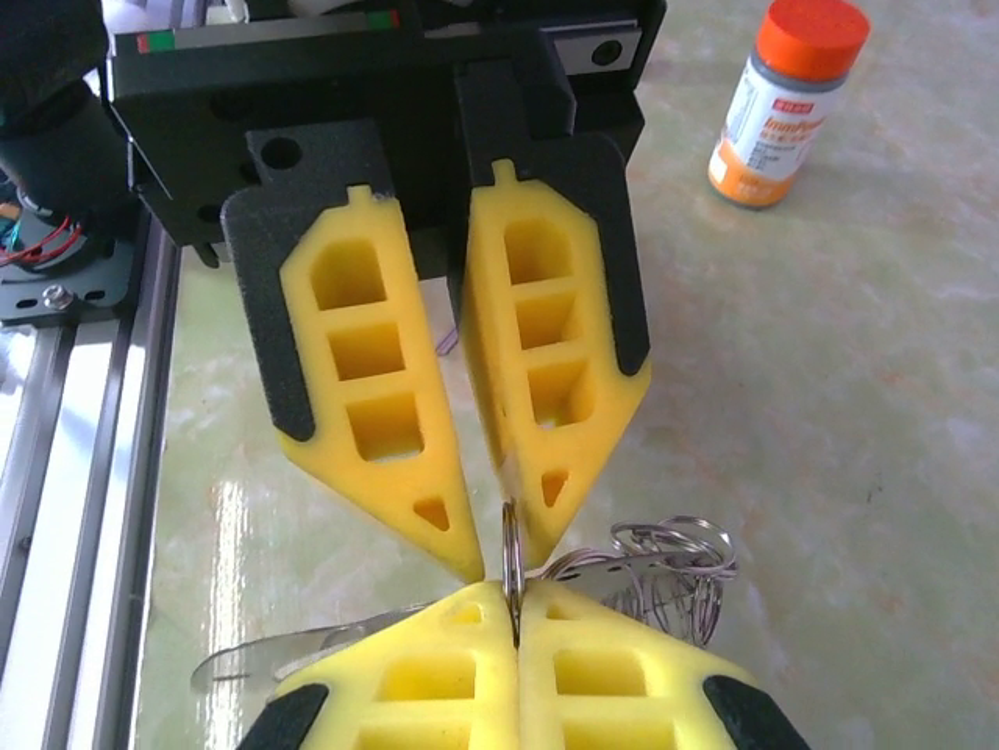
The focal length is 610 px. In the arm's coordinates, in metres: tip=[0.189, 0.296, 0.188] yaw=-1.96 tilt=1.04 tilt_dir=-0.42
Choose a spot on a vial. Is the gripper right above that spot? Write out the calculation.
Vial: pixel (809, 39)
Spot straight below the gripper: (494, 723)
Gap right in the picture ≈ 0.154 m
Gap up in the picture ≈ 0.281 m
Picture right, in the arm's axes = (cos(yaw), sin(yaw)) = (cos(-1.96), sin(-1.96)) = (-0.379, -0.925)
Picture up, in the arm's axes = (-sin(yaw), cos(yaw)) = (0.925, -0.379)
Move = gap right × picture right + gap up × picture up = 0.154 × (-0.379, -0.925) + 0.281 × (0.925, -0.379) = (0.202, -0.249) m
Target = tip + move = (0.189, 0.296) + (0.202, -0.249) = (0.391, 0.047) m
Distance to move = √(0.202² + (-0.249)²) = 0.321 m
Lined up (within 0.02 m)? 0.321 ≥ 0.02, so no
